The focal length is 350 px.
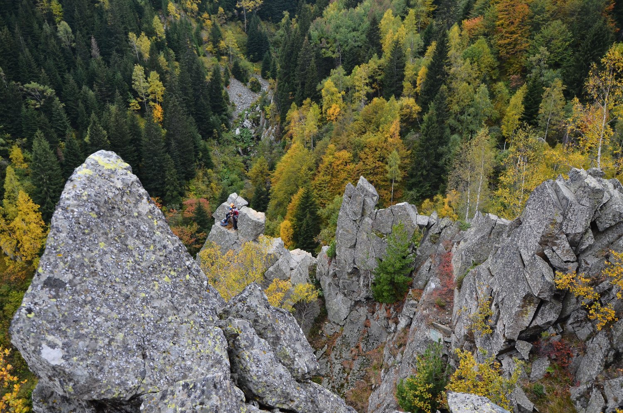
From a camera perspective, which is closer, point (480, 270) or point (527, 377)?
point (527, 377)

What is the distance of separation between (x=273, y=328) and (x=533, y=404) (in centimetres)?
1339

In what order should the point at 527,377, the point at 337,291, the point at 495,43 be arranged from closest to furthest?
the point at 527,377
the point at 337,291
the point at 495,43

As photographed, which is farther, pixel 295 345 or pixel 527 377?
pixel 527 377

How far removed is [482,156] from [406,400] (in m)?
30.3

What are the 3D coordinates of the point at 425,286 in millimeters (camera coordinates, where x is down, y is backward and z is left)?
(7103, -31000, -10129)

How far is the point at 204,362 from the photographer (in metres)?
8.58

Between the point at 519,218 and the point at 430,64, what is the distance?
5348 centimetres

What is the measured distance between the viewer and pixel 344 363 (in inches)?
1395

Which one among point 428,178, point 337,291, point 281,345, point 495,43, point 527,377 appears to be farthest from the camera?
point 495,43

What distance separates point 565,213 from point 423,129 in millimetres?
43183

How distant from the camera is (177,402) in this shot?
292 inches

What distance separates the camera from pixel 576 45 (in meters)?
61.5

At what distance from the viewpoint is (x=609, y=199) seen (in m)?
16.0

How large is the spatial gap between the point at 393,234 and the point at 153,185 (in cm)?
5656

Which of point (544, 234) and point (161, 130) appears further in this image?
point (161, 130)

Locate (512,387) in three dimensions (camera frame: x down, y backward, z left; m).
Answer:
(7.59, -14.68, -8.45)

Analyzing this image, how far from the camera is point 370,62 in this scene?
76812 millimetres

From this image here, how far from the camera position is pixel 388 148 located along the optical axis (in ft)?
191

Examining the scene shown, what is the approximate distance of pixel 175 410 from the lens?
7.30 meters

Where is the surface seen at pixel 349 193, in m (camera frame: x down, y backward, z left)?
(-1.47, -40.44, -4.36)

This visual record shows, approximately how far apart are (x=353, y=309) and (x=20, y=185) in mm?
58457

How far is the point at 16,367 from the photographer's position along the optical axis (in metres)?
40.8
